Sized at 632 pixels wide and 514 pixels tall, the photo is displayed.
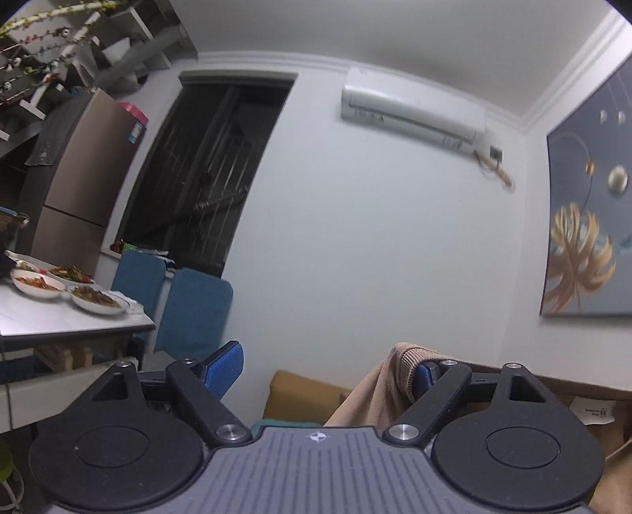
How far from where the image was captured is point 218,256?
61.72 inches

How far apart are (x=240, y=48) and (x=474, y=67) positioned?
5.218 feet

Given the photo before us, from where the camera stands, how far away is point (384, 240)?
1.445 metres

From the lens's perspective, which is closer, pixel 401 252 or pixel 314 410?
pixel 314 410

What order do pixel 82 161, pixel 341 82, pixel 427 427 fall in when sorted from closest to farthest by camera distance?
pixel 427 427 < pixel 82 161 < pixel 341 82

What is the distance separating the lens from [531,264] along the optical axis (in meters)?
1.243

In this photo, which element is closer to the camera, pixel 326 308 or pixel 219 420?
pixel 219 420

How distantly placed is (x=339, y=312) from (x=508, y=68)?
1.729m

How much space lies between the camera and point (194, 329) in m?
1.420

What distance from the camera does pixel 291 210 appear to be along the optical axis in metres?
1.505

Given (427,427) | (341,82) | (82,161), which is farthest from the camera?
(341,82)

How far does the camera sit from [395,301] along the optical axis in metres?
1.407

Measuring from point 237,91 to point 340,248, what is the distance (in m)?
1.378

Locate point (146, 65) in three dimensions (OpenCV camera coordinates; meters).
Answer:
(-1.477, -1.781, 1.714)

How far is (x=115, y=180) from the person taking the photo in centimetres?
156.6

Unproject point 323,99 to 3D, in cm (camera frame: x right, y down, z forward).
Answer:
(3.0, -106.2, 157.1)

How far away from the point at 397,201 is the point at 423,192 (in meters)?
0.159

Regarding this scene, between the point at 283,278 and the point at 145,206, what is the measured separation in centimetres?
114.9

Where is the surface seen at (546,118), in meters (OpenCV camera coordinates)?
(1.350, -0.918, 1.166)

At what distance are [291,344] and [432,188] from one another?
1098 mm

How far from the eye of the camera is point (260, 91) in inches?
67.91

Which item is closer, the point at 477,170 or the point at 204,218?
the point at 477,170

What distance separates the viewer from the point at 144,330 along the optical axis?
2.423 feet
